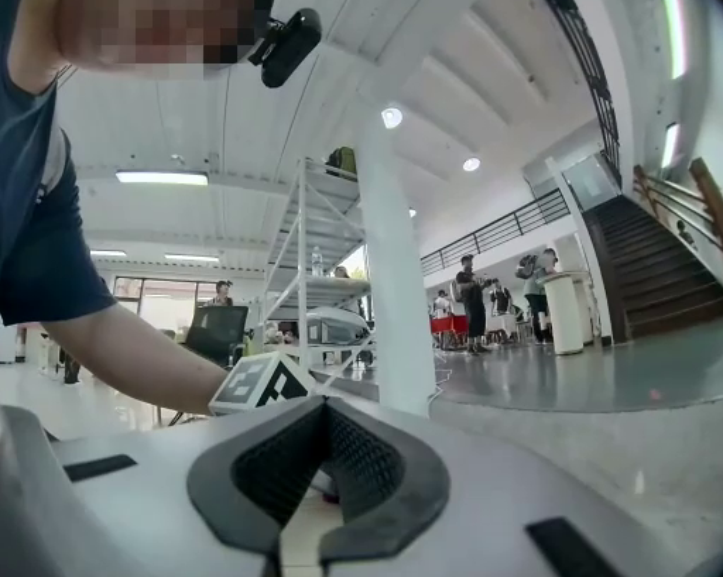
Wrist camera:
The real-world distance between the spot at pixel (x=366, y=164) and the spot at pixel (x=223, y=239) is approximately 3.83 meters.
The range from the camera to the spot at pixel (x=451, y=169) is 6.45 meters.
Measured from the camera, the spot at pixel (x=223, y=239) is 3.90 meters away.
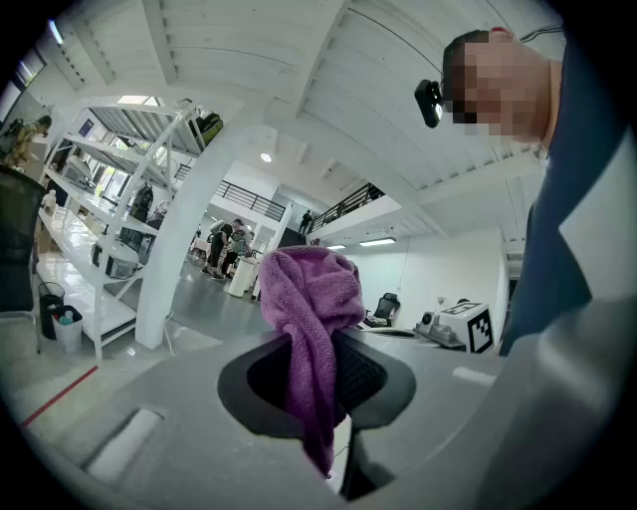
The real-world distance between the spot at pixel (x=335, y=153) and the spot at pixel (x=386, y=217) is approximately 1.62 meters.
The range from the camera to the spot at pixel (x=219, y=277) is 3.45 meters.
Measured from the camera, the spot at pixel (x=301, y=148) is 5.90 meters away.
